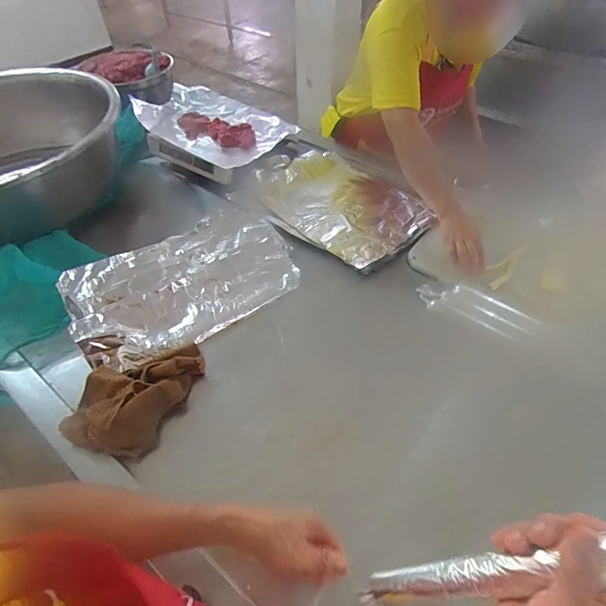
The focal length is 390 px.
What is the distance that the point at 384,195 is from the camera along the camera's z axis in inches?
41.26

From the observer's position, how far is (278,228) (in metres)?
0.909

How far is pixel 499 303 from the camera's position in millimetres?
785

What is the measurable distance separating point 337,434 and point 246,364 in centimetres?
22.2

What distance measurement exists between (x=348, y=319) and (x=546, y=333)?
0.372m

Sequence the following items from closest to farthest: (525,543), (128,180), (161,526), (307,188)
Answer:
(525,543) < (161,526) < (307,188) < (128,180)

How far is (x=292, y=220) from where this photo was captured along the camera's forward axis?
95.6 cm

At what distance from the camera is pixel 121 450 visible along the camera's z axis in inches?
23.38

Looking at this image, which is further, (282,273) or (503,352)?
(282,273)

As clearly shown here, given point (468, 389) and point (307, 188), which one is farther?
point (307, 188)

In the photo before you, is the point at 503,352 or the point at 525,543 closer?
the point at 525,543

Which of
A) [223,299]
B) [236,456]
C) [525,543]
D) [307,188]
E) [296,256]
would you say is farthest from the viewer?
[307,188]

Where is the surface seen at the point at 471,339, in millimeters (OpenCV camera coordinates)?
(325, 71, 741)

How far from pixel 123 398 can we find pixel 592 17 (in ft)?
6.555

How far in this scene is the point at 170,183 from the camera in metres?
1.126

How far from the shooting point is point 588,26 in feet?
4.759

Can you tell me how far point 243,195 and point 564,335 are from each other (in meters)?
0.768

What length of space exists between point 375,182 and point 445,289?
1.404 ft

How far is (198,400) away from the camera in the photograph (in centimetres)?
68.8

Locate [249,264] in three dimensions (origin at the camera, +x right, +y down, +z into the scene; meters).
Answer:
(-0.117, -0.084, 0.834)

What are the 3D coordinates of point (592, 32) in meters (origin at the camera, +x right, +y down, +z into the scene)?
(1.095, -1.023, 1.454)

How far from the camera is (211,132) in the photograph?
1.064 meters

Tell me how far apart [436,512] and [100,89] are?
1.205 metres
